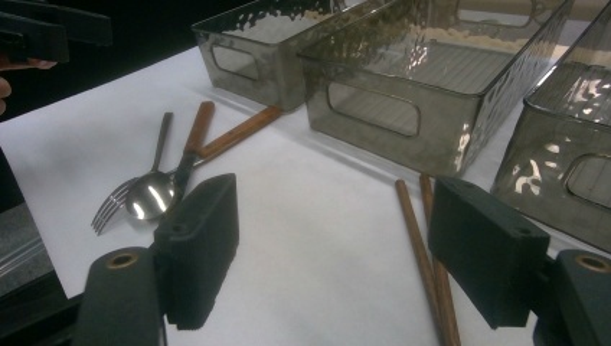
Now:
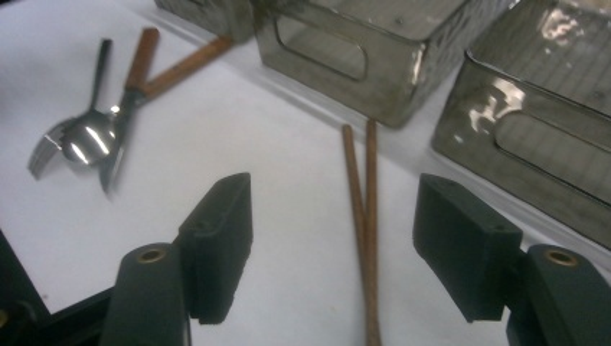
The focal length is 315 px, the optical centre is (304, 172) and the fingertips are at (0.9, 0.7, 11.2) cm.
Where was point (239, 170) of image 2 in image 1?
[294, 225]
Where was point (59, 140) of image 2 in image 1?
[124, 198]
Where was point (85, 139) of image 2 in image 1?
[147, 196]
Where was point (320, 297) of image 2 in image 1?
out of view
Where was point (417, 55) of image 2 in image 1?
[471, 109]
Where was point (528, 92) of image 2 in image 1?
[599, 134]
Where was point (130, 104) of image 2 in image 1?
[189, 165]
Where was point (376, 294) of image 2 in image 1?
out of view
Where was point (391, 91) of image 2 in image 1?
[445, 146]
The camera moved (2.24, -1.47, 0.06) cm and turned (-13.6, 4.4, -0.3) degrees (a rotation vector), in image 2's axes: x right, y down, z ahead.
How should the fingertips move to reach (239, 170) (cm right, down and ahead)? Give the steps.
Match in image 1: (294, 225)
Lens distortion: small
With the camera's turn undone = (294, 225) rotated by (13.6, -4.4, 0.3) degrees = (270, 150)
Shift in x = 270 - 239 = 31 px
Pixels from centre = 270 - 304 = -34 px
Depth = (focal length * move right - pixels from centre * move ahead) / shift = (315 * 2.24 - (-34) * 0.06) / 31 = (705.6 - (-2.04)) / 31 = 707.64 / 31 = 22.8 cm
Right of the camera = (x - centre x) * depth / focal length = (239 - 304) * 22.8 / 315 = -4.7 cm
Down from the camera = (y - centre y) * depth / focal length = (170 - 172) * 22.8 / 315 = -0.1 cm
From the fingertips = (right, down, depth) - fingertips = (-4.7, -0.1, 22.8) - (0.9, 0.7, 11.2) = (-5.6, -0.8, 11.6) cm
Would closing now pinch that exact spot? no
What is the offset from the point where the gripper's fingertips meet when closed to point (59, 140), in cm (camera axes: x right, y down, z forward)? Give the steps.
Match in image 1: (124, 198)
Lens distortion: small
With the camera's turn undone = (124, 198) rotated by (13.6, -4.4, 0.3) degrees = (88, 121)
Shift in x = 88 - 59 = 29 px
Pixels from centre = 88 - 304 = -216 px
Depth = (focal length * move right - pixels from centre * move ahead) / shift = (315 * 2.24 - (-216) * 0.06) / 29 = (705.6 - (-12.96)) / 29 = 718.56 / 29 = 24.8 cm
Right of the camera: about -19.6 cm
Down from the camera: about -2.6 cm
From the fingertips = (right, down, depth) - fingertips = (-19.6, -2.6, 24.8) - (0.9, 0.7, 11.2) = (-20.5, -3.3, 13.6) cm
Would closing now pinch that exact spot? no
